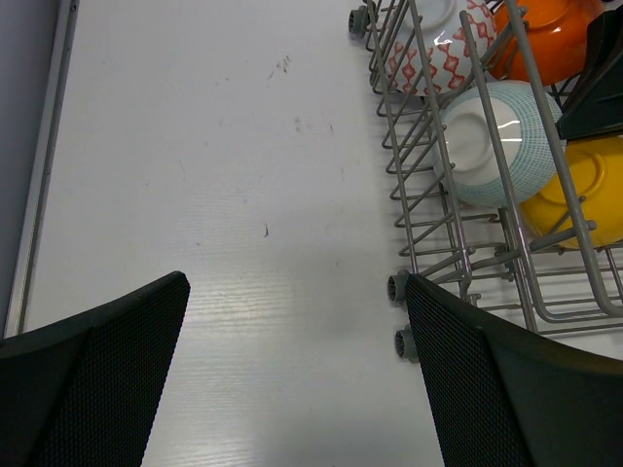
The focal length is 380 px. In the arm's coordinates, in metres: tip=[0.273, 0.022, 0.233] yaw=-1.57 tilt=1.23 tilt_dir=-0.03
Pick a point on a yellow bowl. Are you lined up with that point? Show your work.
Yellow bowl: pixel (596, 160)
Where the gripper would land, going straight down: (280, 336)
Offset right in the image ~ 0.255 m
Offset up in the image ~ 0.138 m
Image right, in the arm's axes = (cos(yaw), sin(yaw)) = (cos(-1.57), sin(-1.57)) = (0.001, -1.000)
Image up, in the arm's axes = (-sin(yaw), cos(yaw)) = (1.000, 0.001)
Move = offset right * image right + offset up * image up = 0.255 * (0.001, -1.000) + 0.138 * (1.000, 0.001) = (0.138, -0.255) m
Target = tip + move = (0.273, 0.022) + (0.138, -0.255) = (0.411, -0.233) m
Distance to move = sqrt(0.138**2 + (-0.255)**2) = 0.290 m
Lined up (within 0.02 m)? 0.290 >= 0.02, so no
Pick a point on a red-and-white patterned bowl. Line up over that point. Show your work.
Red-and-white patterned bowl: pixel (444, 36)
Where the gripper would land, going straight down: (280, 336)
Offset right in the image ~ 0.138 m
Offset up in the image ~ 0.263 m
Image right, in the arm's axes = (cos(yaw), sin(yaw)) = (cos(-1.57), sin(-1.57)) = (0.001, -1.000)
Image up, in the arm's axes = (-sin(yaw), cos(yaw)) = (1.000, 0.001)
Move = offset right * image right + offset up * image up = 0.138 * (0.001, -1.000) + 0.263 * (1.000, 0.001) = (0.263, -0.138) m
Target = tip + move = (0.273, 0.022) + (0.263, -0.138) = (0.536, -0.116) m
Distance to move = sqrt(0.263**2 + (-0.138)**2) = 0.297 m
Lined up already (within 0.02 m)? 0.297 >= 0.02, so no
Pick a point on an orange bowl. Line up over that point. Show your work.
Orange bowl: pixel (557, 21)
Where the gripper would land, going straight down: (280, 336)
Offset right in the image ~ 0.247 m
Offset up in the image ~ 0.285 m
Image right, in the arm's axes = (cos(yaw), sin(yaw)) = (cos(-1.57), sin(-1.57)) = (0.001, -1.000)
Image up, in the arm's axes = (-sin(yaw), cos(yaw)) = (1.000, 0.001)
Move = offset right * image right + offset up * image up = 0.247 * (0.001, -1.000) + 0.285 * (1.000, 0.001) = (0.285, -0.247) m
Target = tip + move = (0.273, 0.022) + (0.285, -0.247) = (0.558, -0.225) m
Distance to move = sqrt(0.285**2 + (-0.247)**2) = 0.377 m
Lined up already (within 0.02 m)? 0.377 >= 0.02, so no
